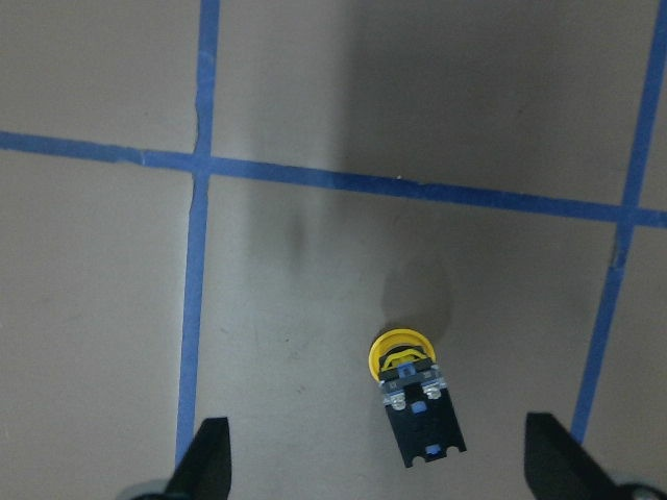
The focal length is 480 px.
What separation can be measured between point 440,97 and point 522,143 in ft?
0.16

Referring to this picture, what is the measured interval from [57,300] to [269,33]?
0.18m

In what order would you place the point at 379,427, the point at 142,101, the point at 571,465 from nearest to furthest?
1. the point at 571,465
2. the point at 142,101
3. the point at 379,427

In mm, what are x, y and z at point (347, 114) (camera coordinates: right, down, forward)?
(5, -67, 239)

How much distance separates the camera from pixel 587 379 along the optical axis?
27.9cm

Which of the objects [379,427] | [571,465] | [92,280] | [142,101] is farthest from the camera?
[379,427]

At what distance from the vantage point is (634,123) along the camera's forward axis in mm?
245

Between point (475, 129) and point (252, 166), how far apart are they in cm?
11.4

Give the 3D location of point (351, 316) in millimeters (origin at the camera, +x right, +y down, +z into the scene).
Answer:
(7, 37, 264)

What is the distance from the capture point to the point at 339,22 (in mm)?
229

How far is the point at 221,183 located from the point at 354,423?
0.15m

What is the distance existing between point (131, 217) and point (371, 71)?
14.1 cm

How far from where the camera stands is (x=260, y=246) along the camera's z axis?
0.25 m

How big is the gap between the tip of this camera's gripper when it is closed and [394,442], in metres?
0.14

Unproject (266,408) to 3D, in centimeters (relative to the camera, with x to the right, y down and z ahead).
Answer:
(-4.1, 9.1, 27.6)

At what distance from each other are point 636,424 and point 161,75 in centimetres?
32.9

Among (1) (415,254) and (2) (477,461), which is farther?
(2) (477,461)

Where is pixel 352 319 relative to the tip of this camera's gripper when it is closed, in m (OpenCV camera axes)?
(-0.004, -0.020, 0.104)

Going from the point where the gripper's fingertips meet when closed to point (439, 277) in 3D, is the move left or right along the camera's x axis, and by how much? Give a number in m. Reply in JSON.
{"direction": "right", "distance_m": 0.043}

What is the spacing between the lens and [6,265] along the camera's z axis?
0.25 meters

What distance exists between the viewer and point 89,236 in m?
0.25

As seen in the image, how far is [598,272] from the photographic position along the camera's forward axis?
0.26 m

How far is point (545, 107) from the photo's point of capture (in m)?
0.24

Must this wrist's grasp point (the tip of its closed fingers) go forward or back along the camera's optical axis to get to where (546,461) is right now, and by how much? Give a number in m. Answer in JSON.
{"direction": "back", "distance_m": 0.030}

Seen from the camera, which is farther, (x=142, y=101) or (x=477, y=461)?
(x=477, y=461)

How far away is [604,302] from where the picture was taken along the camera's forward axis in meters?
0.27

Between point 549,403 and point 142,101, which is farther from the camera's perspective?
point 549,403
